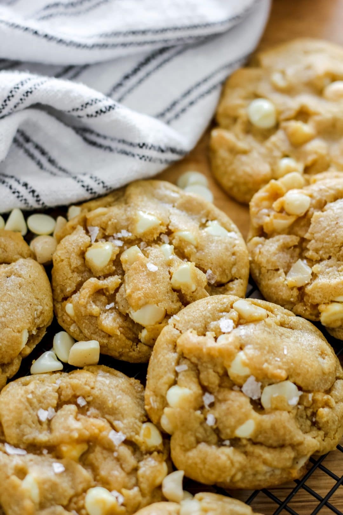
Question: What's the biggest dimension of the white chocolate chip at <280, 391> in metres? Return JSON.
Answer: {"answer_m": 0.014}

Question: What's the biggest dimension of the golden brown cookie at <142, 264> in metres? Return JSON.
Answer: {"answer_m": 0.077}

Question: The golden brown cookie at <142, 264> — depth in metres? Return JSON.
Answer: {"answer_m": 0.300}

